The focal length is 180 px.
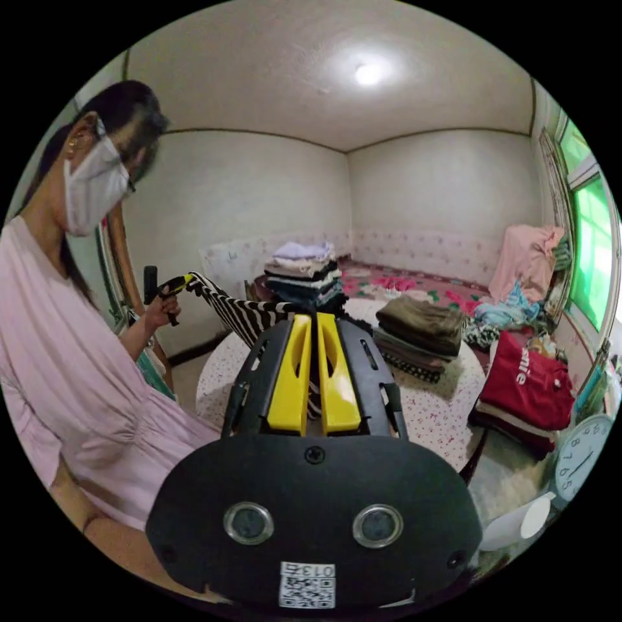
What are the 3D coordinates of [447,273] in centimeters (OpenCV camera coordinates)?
(172.2, -54.4, 190.2)

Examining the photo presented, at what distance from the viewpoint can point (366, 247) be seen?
8.740ft

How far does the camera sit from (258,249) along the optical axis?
83.04 inches

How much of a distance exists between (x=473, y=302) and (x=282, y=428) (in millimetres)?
1920

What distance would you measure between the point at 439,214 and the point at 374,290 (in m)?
1.42

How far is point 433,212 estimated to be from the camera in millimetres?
1763

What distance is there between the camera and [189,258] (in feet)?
5.58

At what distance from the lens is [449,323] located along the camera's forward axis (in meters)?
0.57

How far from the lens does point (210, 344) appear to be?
79.77 inches

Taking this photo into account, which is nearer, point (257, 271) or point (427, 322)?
point (427, 322)

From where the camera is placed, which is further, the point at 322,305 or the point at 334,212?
the point at 334,212

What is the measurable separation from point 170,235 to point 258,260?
1.10 meters

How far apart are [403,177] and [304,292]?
2358 mm

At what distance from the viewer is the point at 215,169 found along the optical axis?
150.9 centimetres

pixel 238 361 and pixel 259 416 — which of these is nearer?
pixel 259 416

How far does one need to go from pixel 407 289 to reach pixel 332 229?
1553mm

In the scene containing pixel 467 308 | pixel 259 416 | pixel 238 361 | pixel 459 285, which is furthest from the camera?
pixel 459 285

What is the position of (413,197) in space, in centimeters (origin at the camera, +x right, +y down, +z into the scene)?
(132.6, -155.7, 187.2)

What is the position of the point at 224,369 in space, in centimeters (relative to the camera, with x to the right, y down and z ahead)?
(-40.3, 24.6, 75.6)

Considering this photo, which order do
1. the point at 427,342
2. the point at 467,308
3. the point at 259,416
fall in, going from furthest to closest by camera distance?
1. the point at 467,308
2. the point at 427,342
3. the point at 259,416

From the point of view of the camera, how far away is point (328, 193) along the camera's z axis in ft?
7.78

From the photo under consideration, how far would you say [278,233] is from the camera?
2.18 m

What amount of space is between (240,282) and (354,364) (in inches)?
89.02
